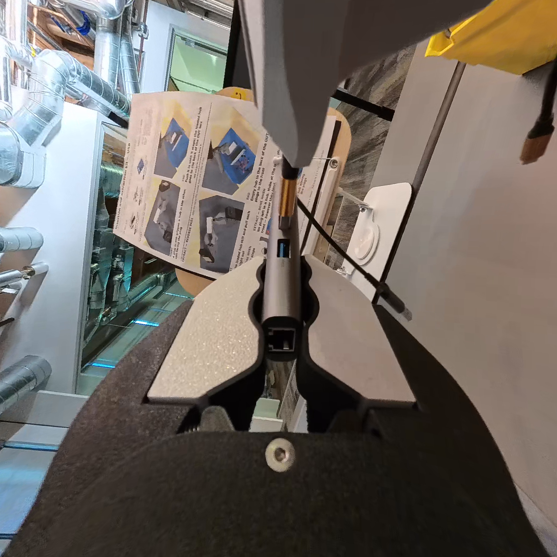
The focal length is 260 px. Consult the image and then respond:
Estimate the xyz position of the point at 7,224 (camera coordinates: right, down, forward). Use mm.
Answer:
(-2497, -493, 2408)

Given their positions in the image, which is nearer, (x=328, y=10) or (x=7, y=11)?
(x=328, y=10)

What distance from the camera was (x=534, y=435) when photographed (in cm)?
18.5

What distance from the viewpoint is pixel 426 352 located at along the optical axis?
75 millimetres

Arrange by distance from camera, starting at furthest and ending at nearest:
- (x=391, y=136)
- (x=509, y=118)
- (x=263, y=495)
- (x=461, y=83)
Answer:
(x=391, y=136), (x=461, y=83), (x=509, y=118), (x=263, y=495)

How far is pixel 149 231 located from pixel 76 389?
3.531 meters

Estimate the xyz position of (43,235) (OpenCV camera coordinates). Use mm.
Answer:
(-2226, -407, 2466)

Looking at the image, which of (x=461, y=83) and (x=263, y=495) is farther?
(x=461, y=83)

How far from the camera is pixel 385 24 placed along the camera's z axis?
55mm

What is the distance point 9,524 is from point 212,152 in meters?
3.417

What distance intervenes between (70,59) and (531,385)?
3.221 m

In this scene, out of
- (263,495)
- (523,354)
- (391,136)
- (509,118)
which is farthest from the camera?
(391,136)

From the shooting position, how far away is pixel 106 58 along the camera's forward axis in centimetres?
262.9

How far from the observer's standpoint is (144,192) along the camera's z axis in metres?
0.492

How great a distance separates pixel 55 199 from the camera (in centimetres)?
240.1

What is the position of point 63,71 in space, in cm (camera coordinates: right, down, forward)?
(-170.5, -164.0, 205.0)

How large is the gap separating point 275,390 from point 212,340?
163.20 inches

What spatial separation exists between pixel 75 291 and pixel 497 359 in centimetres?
328.6

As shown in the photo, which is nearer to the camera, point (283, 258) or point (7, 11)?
point (283, 258)

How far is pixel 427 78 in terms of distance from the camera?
1.385 ft

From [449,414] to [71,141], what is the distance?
317.3cm

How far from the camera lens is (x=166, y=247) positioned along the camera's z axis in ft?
1.533

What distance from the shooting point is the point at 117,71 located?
9.065ft
